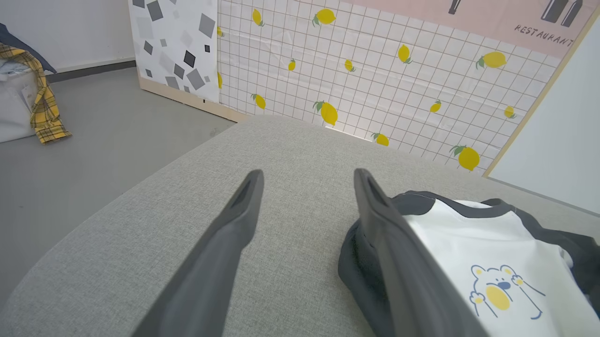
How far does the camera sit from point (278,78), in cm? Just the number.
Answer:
99.0
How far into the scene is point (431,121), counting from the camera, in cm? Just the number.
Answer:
87.3
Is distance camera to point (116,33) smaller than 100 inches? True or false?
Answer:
true
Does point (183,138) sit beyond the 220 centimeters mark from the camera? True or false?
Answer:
false
